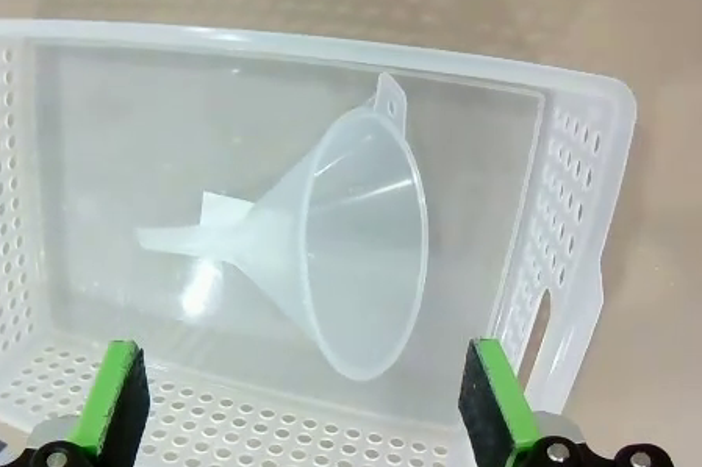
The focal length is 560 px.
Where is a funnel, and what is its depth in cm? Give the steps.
Pixel: (346, 247)
Opposite edges: (279, 180), (396, 362)
Span in the image = sqrt((396 - 279)**2 + (362 - 180)**2) = 216 px
True span ~ 10.9 cm
Distance = focal length * true span / span in the image = 560 * 10.9 / 216 = 28.3 cm
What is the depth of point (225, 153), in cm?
26.9
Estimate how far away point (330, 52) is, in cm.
17.0
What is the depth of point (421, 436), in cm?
28.7
